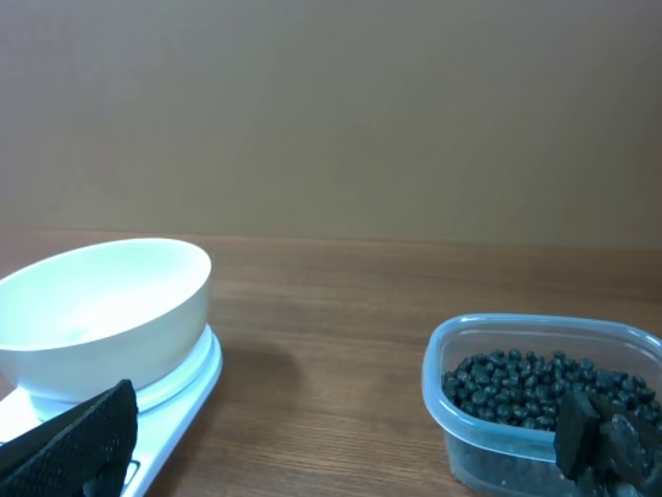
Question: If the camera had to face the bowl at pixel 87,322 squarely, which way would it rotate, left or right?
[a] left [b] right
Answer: [a] left

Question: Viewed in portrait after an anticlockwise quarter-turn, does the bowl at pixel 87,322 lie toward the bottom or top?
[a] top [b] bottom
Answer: [b] bottom

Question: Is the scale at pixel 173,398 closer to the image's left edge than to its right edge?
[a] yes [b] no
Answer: [a] yes

